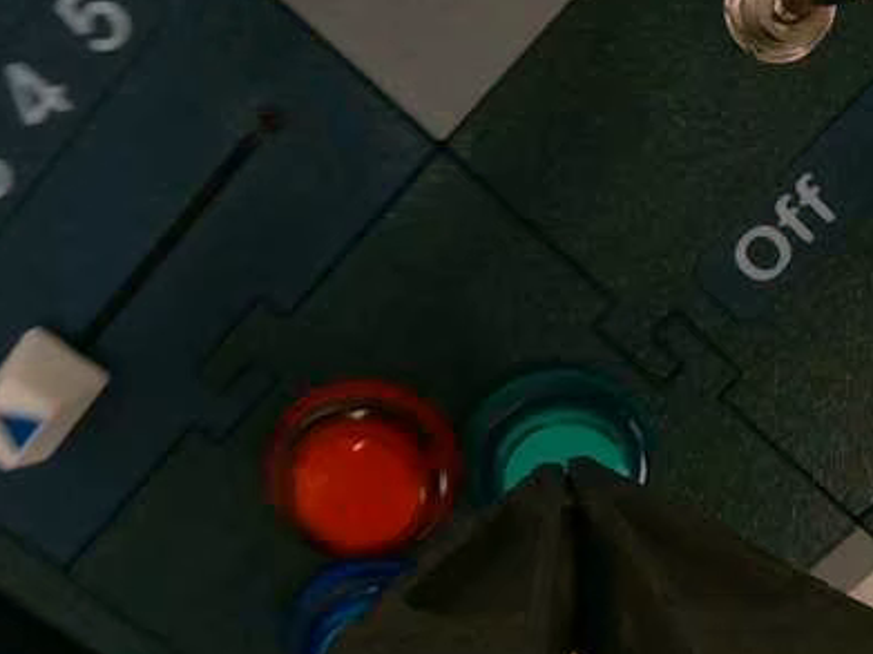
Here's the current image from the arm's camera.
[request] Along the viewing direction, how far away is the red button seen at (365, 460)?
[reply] 155 mm
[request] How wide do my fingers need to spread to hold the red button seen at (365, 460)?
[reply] 31 mm
